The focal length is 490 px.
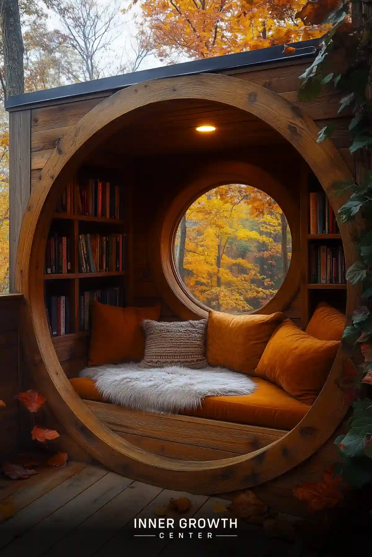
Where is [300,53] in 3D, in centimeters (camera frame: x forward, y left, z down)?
(239, -56, -110)

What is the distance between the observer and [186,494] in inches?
106

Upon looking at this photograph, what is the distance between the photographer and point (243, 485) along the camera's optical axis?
2553 mm

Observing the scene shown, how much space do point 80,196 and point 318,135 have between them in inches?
82.6

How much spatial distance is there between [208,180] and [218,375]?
5.52 feet

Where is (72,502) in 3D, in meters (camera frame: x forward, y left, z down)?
(2.56, 0.60, 1.18)

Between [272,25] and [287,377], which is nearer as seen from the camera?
[287,377]

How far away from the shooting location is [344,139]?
2279 mm

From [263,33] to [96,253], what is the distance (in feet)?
12.3

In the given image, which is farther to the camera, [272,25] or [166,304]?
[272,25]

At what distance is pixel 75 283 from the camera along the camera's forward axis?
3709 mm

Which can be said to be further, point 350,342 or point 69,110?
point 69,110

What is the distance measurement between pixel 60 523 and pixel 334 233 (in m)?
2.31

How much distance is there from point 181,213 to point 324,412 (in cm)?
248

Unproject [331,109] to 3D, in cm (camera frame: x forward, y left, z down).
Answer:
(232, -69, -81)

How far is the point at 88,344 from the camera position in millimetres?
3850

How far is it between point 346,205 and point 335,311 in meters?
1.38

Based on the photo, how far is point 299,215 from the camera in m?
3.73

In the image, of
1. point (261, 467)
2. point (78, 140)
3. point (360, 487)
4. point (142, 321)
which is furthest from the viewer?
point (142, 321)

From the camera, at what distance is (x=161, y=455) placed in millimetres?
2971

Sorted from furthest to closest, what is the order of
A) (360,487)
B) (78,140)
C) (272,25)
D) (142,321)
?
(272,25), (142,321), (78,140), (360,487)

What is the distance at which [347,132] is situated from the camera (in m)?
2.28

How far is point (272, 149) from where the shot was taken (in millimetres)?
3824
